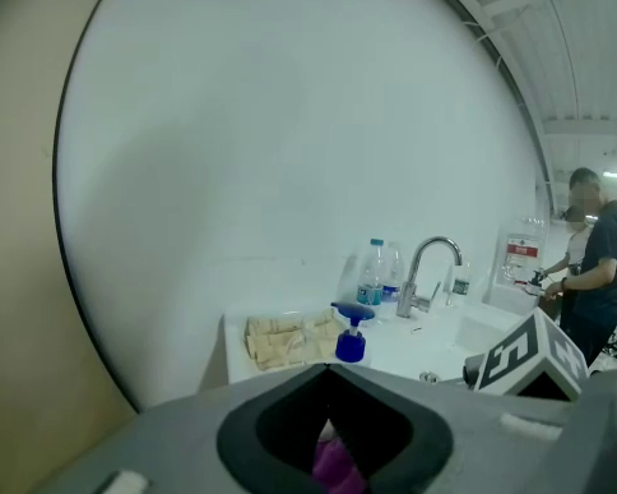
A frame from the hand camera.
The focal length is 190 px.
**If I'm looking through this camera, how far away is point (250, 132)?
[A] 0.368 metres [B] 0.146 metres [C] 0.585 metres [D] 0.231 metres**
A

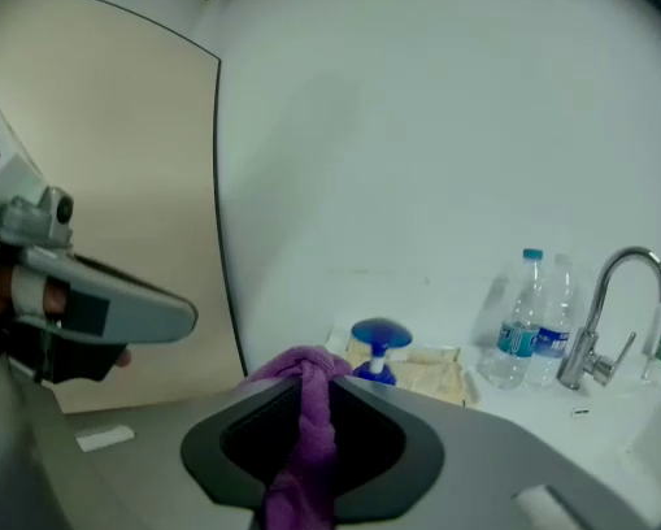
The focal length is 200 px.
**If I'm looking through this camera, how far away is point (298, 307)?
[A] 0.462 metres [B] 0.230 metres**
A

